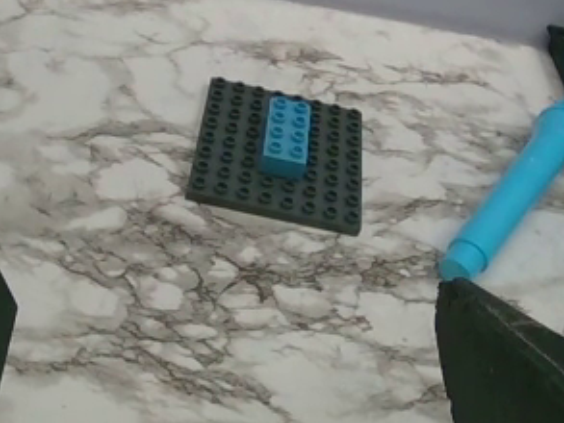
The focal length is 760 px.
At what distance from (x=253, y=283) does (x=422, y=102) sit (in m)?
0.264

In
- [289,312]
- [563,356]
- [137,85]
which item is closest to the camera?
[563,356]

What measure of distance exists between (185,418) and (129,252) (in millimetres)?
120

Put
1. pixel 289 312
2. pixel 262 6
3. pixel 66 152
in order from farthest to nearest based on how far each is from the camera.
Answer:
pixel 262 6 → pixel 66 152 → pixel 289 312

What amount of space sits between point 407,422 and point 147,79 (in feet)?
1.085

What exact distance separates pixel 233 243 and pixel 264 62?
0.202 meters

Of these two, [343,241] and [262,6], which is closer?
[343,241]

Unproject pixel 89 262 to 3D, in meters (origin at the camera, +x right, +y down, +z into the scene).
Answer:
(-0.124, 0.033, 0.481)

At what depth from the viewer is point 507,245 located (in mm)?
581

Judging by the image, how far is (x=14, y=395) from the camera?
0.415m

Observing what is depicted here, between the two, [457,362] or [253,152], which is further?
[253,152]

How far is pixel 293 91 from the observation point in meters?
0.639

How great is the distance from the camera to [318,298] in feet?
1.662

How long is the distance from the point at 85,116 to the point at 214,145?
0.329ft

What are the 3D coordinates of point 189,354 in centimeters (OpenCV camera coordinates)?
(-5.6, 8.7, 45.7)

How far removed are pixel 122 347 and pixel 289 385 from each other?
0.104 metres

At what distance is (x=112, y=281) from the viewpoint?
47.7cm

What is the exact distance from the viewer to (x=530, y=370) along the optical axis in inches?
4.01

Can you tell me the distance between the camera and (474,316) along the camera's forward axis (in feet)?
0.416

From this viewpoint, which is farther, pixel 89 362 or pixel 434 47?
pixel 434 47

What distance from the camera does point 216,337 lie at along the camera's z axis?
1.541ft

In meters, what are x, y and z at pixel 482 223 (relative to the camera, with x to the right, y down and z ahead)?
(0.143, 0.009, 0.547)

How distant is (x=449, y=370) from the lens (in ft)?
0.467
